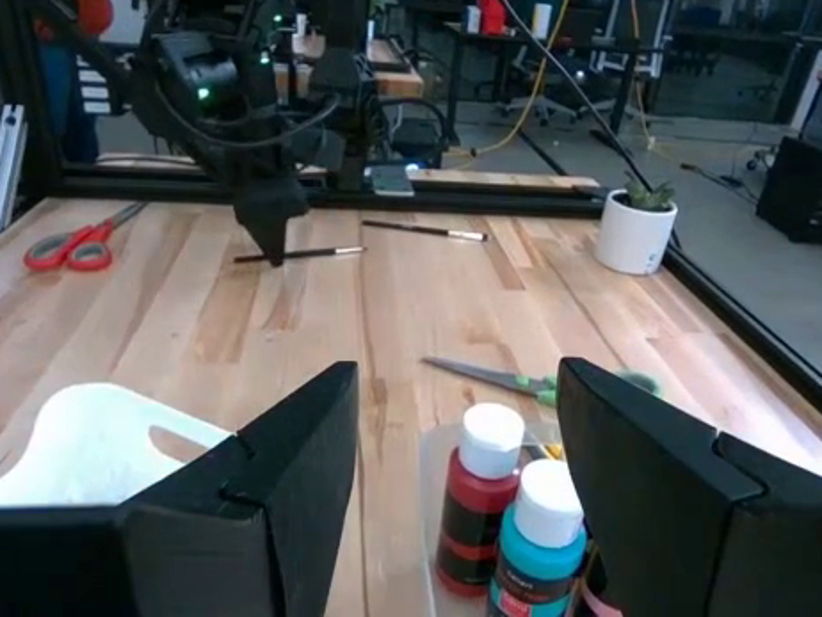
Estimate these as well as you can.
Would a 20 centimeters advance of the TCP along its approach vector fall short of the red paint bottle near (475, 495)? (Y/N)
N

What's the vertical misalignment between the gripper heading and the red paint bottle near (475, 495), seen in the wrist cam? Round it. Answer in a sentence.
You need 11 centimeters down.

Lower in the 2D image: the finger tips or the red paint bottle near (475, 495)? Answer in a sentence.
The red paint bottle near (475, 495) is lower in the 2D image.

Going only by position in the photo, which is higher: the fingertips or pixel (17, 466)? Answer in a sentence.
In the photo, the fingertips appear higher than pixel (17, 466).

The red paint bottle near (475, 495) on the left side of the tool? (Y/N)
N

